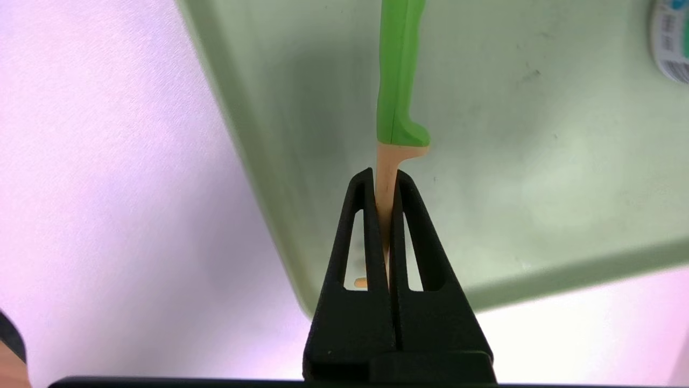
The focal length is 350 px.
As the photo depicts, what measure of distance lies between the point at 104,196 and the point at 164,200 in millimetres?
23

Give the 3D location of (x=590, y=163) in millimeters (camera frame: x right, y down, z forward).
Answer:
(107, -15, 152)

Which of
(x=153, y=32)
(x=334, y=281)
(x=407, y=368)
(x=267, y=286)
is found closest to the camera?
(x=407, y=368)

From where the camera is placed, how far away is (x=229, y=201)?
14.7cm

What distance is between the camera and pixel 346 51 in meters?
0.12

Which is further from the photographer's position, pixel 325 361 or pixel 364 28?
pixel 364 28

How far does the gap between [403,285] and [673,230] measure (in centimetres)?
17.3

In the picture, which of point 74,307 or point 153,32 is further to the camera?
point 74,307

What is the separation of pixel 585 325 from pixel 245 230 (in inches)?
8.04

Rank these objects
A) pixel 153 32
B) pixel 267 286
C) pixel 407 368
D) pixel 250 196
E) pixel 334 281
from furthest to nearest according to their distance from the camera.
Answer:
pixel 267 286, pixel 250 196, pixel 153 32, pixel 334 281, pixel 407 368

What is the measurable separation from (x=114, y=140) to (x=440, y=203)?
13.3 cm

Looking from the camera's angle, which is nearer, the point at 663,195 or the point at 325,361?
the point at 325,361

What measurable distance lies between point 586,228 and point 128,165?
8.15 inches

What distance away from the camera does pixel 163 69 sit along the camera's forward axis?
0.12m

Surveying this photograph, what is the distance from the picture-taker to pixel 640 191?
0.16 metres

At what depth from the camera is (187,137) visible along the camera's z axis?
133 millimetres

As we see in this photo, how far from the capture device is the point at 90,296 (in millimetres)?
163

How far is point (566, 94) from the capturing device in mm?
136

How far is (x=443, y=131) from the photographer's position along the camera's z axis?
139mm

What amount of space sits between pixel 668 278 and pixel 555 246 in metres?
0.08

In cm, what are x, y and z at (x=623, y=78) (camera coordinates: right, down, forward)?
(10.8, -4.6, 13.5)

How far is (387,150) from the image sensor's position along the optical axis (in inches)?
4.25

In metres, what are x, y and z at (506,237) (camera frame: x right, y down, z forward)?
(0.077, 0.020, 0.167)
